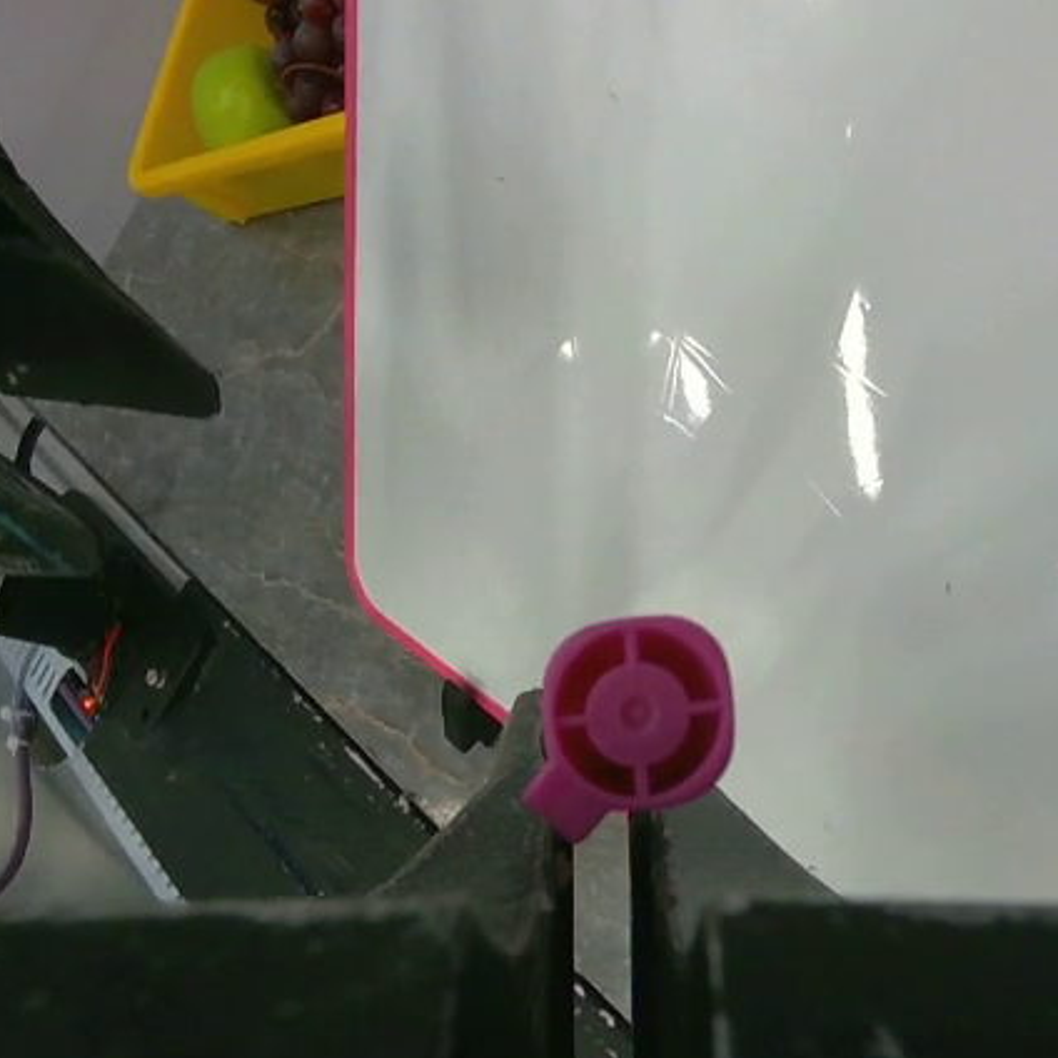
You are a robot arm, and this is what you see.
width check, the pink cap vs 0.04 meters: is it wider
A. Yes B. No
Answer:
B
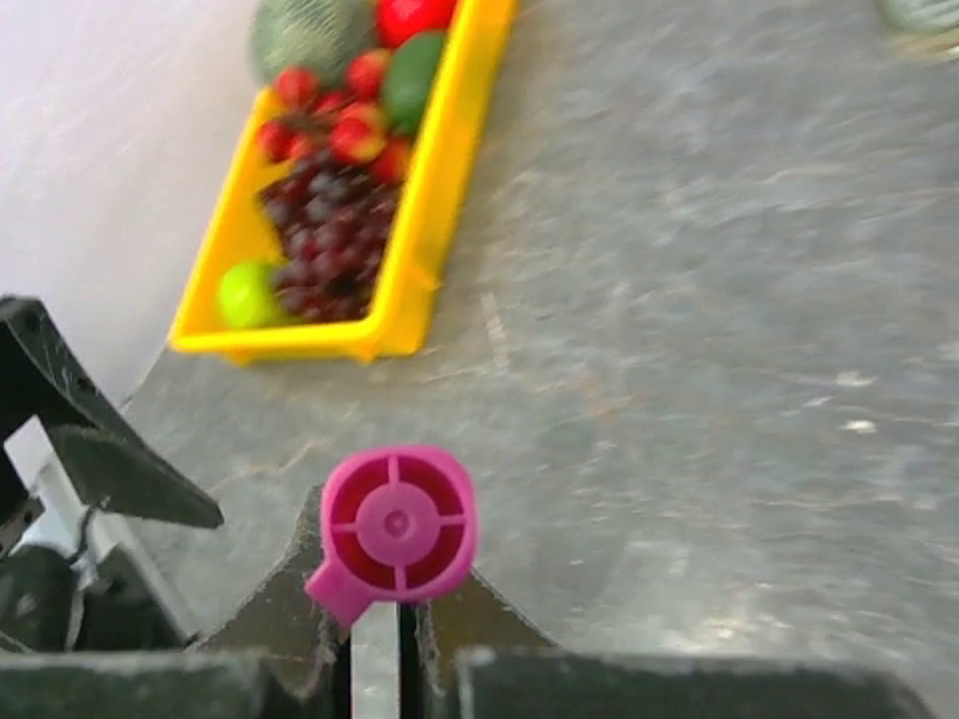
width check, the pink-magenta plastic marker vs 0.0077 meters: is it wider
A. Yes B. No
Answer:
A
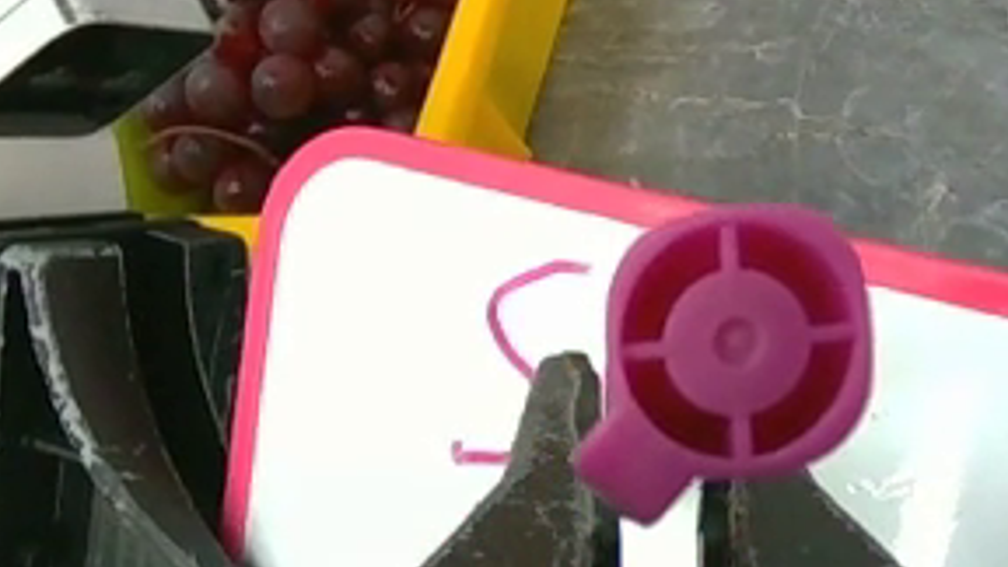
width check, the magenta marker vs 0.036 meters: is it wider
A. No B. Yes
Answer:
A
